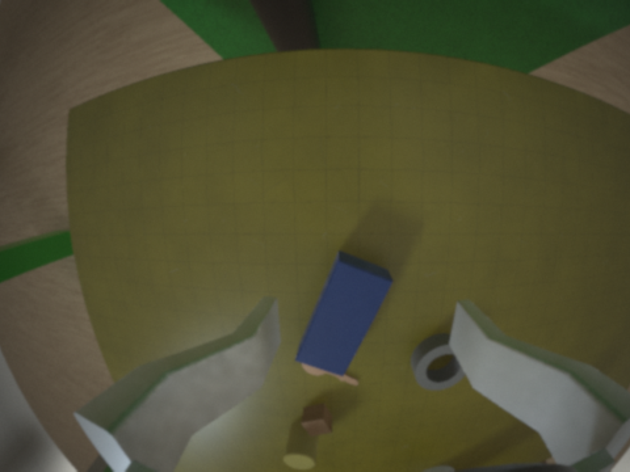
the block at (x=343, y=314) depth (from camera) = 18.9 cm
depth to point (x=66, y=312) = 133.6 cm
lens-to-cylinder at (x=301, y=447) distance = 21.0 cm
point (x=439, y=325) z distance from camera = 21.3 cm
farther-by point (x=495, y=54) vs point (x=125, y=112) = 28.0 cm
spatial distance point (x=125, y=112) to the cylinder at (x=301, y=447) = 35.4 cm
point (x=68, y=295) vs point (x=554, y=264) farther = point (x=68, y=295)
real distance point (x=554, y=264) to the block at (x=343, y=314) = 20.4 cm
